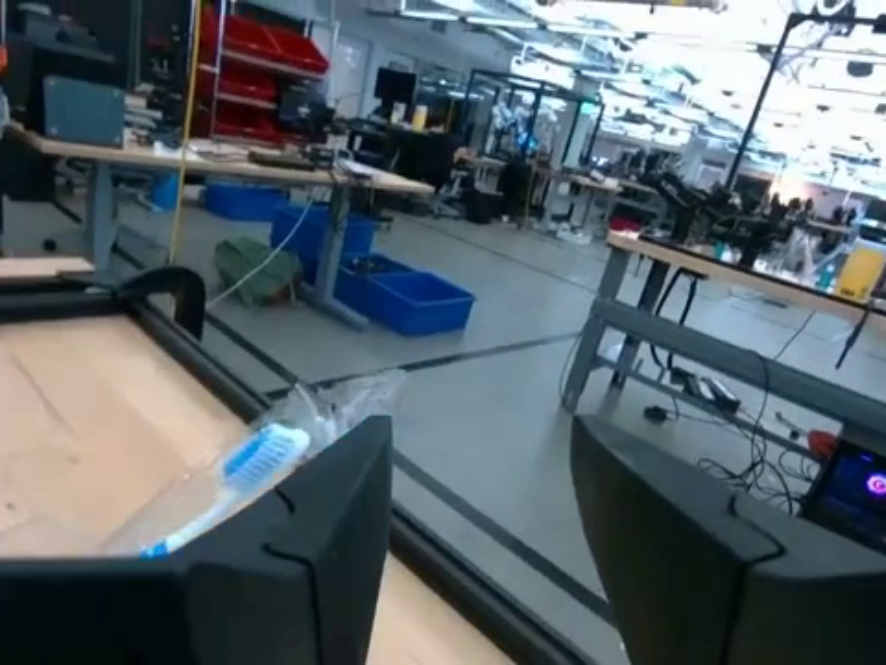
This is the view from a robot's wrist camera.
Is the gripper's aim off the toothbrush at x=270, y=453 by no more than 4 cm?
No

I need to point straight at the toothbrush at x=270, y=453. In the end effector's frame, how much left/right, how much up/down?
0.062 m to the left, then 0.051 m down

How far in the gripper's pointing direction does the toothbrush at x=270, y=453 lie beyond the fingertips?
About 0.076 m

